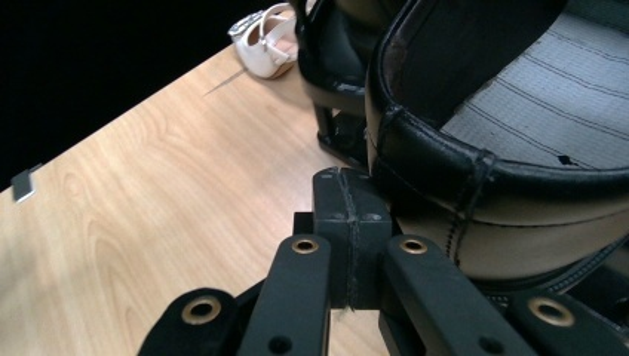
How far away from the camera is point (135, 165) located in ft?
1.19

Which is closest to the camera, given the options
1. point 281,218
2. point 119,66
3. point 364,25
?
point 364,25

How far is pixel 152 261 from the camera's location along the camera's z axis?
0.935 feet

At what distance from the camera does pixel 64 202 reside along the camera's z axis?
1.157ft

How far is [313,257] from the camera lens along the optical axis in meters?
0.07

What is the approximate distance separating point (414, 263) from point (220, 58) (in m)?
0.46

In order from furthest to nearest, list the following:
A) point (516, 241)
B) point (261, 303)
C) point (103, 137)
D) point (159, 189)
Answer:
point (103, 137)
point (159, 189)
point (516, 241)
point (261, 303)

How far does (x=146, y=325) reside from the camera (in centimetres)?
25.2

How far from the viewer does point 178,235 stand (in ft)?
0.97

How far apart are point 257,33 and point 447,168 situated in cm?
38.8

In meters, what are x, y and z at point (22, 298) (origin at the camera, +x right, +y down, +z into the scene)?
(-0.263, 0.109, 0.291)

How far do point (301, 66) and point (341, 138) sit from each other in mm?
94

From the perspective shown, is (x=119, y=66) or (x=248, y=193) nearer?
(x=248, y=193)

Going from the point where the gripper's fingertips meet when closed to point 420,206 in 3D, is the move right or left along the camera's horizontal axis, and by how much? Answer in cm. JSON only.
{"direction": "right", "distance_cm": 1.9}

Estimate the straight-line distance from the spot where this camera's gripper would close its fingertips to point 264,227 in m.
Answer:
0.18

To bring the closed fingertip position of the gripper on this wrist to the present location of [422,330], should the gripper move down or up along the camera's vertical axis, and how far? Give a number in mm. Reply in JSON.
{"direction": "down", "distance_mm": 18}

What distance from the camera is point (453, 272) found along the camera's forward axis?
0.210ft

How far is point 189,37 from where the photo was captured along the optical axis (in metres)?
0.61

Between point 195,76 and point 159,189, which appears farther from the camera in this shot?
point 195,76

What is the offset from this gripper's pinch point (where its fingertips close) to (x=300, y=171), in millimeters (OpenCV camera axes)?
(-21, -15, 198)

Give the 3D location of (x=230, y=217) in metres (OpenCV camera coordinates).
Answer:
(-0.075, 0.035, 0.295)

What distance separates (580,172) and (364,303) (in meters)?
0.06

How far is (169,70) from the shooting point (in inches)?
23.38

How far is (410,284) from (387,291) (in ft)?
0.05

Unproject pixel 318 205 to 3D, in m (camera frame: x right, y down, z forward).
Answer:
(0.001, 0.007, 0.089)

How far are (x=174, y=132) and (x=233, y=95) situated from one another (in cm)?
8.5

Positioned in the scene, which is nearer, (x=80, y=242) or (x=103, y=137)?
(x=80, y=242)
